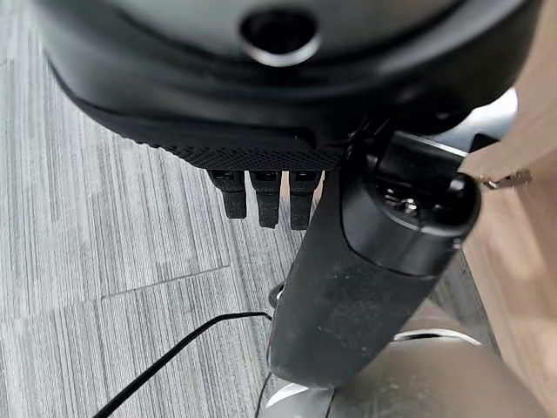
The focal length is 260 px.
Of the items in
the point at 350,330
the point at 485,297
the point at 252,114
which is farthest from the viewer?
the point at 485,297

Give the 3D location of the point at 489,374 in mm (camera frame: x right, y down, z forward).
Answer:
(84, 65, 111)

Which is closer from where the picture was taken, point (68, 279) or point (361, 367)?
point (361, 367)

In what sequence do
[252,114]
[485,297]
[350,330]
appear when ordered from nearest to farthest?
[252,114]
[350,330]
[485,297]

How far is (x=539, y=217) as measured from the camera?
0.502 m

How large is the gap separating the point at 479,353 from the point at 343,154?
12.2cm

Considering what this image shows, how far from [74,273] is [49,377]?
0.235 m

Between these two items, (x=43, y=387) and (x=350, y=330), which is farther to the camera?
(x=43, y=387)

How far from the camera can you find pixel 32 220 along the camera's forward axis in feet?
2.151

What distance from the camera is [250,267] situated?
0.613 m

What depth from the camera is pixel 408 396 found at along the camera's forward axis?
102 millimetres

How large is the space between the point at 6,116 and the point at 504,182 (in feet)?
3.967

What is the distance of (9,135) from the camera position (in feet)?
2.305

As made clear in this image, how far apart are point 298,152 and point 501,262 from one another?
59.6cm

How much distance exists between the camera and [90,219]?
2.132 ft

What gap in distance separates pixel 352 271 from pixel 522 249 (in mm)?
609

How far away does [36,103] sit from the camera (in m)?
0.717

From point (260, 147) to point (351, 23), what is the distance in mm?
33

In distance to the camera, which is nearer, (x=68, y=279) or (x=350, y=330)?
(x=350, y=330)

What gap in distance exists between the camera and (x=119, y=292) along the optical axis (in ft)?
2.021

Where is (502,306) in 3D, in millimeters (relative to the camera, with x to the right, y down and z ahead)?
(398, 161, 493)

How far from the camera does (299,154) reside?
2.74 inches

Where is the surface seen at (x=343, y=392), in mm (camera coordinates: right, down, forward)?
(24, 78, 120)
